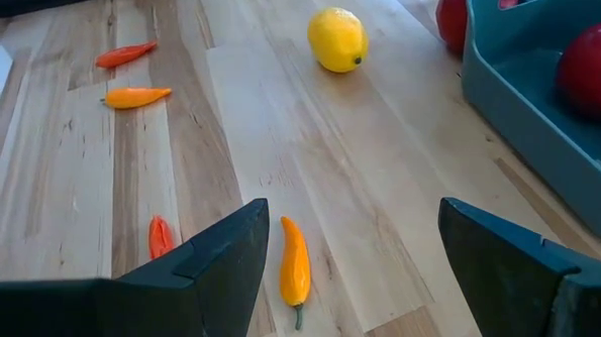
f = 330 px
Operator: If this photo were printed on thin paper and viewed through the back against a light, would the yellow lemon appear to the right or left of the thin orange pepper near [119, 55]?
Robot: Left
Operator: If a person looks straight into the lens, is the thin orange pepper near [119, 55] on their left side relative to the yellow lemon?
Robot: No
